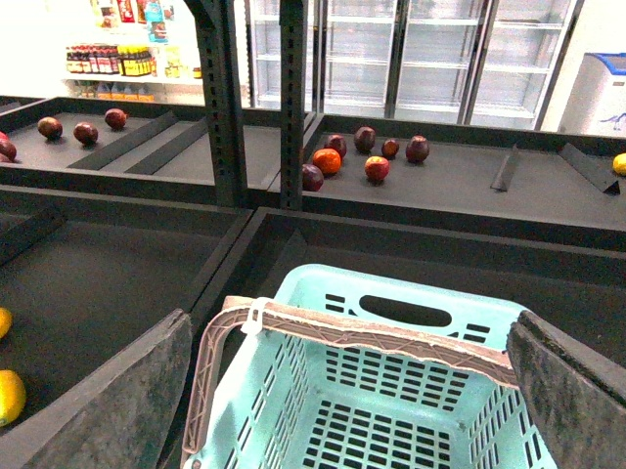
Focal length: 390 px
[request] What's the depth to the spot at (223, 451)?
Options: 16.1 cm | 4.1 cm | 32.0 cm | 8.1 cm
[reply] 32.0 cm
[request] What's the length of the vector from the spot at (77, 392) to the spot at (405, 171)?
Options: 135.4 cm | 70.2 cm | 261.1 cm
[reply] 135.4 cm
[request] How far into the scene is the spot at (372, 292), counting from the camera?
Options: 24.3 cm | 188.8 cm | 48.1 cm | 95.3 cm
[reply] 48.1 cm
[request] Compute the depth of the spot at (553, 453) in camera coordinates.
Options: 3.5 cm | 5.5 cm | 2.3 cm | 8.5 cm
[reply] 8.5 cm
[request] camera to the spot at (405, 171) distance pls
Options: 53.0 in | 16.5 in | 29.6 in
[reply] 53.0 in
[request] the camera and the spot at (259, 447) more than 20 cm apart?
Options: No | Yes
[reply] Yes
